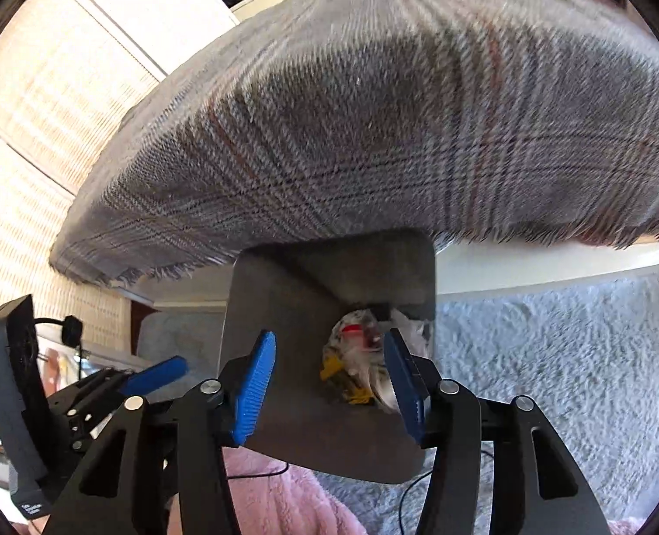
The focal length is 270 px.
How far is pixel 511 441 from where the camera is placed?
50 mm

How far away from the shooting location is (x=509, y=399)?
29.3cm

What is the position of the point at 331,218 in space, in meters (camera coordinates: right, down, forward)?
(0.001, -0.034, 0.185)

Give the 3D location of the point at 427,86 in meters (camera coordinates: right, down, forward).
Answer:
(0.037, -0.069, 0.080)

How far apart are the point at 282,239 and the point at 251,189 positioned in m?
0.077

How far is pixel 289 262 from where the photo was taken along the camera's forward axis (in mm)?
249

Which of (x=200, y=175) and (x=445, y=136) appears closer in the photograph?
(x=445, y=136)

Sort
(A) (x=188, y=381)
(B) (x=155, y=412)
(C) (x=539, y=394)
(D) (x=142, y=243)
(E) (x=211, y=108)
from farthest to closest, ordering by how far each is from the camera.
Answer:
(A) (x=188, y=381), (C) (x=539, y=394), (D) (x=142, y=243), (E) (x=211, y=108), (B) (x=155, y=412)

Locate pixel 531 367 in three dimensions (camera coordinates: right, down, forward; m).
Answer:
(0.300, 0.148, 0.295)

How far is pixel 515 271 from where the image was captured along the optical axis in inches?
12.32

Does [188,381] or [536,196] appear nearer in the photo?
[536,196]

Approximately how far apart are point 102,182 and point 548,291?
59.4 centimetres

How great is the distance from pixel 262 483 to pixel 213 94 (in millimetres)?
419

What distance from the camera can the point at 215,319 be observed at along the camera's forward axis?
1.797 ft

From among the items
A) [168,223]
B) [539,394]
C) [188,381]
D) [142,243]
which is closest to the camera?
[168,223]

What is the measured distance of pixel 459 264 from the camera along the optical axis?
0.339m

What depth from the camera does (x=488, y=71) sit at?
0.067 meters

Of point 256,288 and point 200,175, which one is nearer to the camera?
point 200,175

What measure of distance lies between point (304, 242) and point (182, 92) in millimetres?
173

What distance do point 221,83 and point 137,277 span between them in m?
0.331

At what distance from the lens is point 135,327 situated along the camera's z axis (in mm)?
643

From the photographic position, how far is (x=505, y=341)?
12.97 inches

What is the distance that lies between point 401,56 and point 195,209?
6.46 inches
